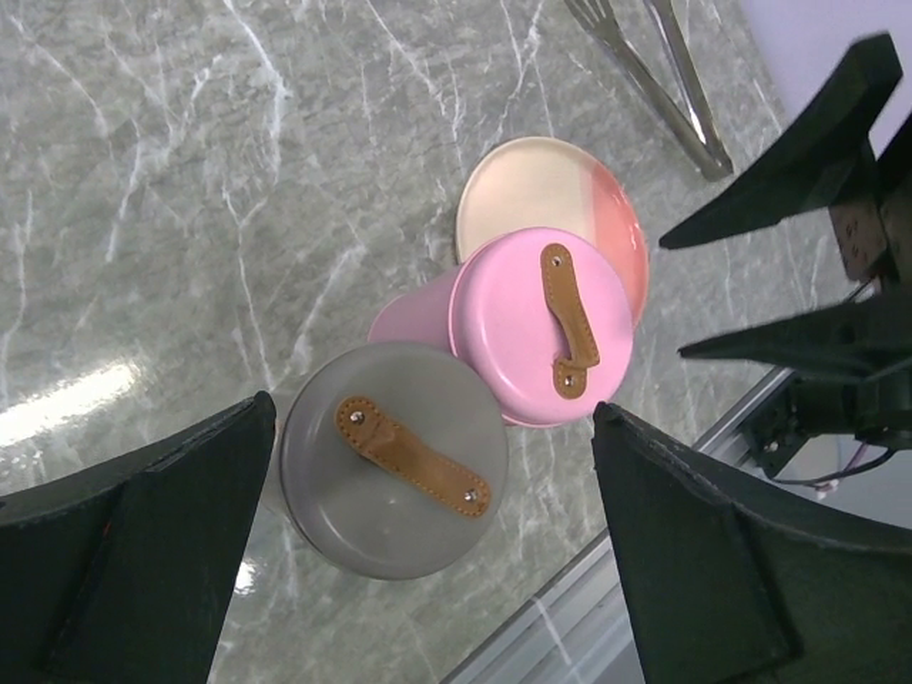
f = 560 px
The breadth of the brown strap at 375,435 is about 17 millimetres.
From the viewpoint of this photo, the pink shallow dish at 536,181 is 500 millimetres away.
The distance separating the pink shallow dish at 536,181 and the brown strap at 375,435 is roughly 345 millimetres.
